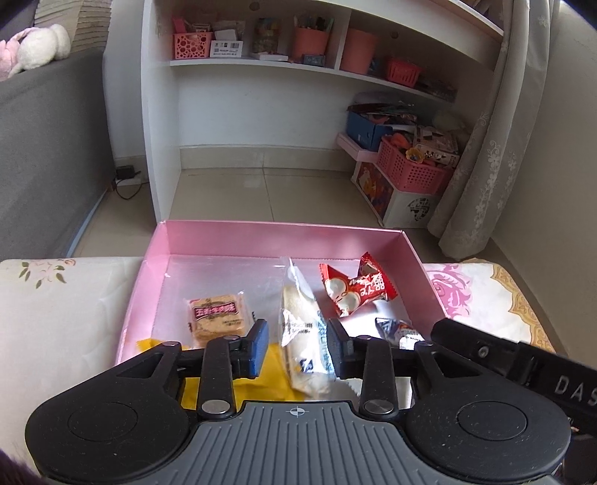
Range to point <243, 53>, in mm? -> Depth: 657 millimeters.
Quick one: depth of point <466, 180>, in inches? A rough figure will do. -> Roughly 26 inches.
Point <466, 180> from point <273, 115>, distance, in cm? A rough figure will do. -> I'd say 70 centimeters.
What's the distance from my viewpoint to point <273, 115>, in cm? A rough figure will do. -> 93 centimeters from the camera.
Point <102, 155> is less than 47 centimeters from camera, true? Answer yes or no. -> No.
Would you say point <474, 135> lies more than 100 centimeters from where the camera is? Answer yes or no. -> No.
